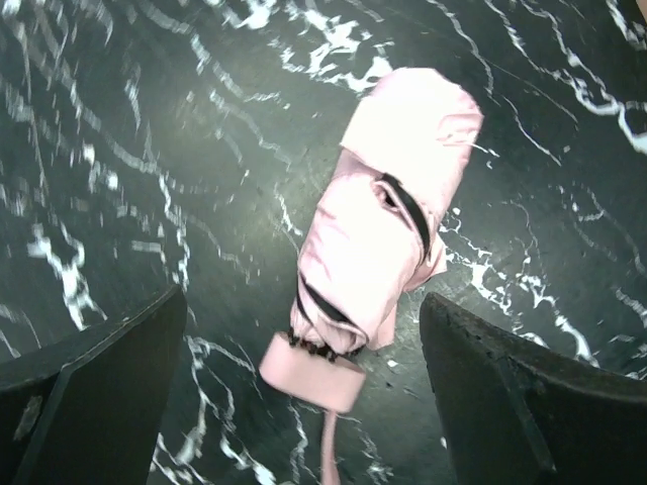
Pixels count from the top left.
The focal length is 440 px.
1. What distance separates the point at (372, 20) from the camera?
274 mm
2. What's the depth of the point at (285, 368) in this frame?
217 mm
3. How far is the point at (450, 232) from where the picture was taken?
265 mm
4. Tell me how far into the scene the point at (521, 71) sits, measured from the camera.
277 mm
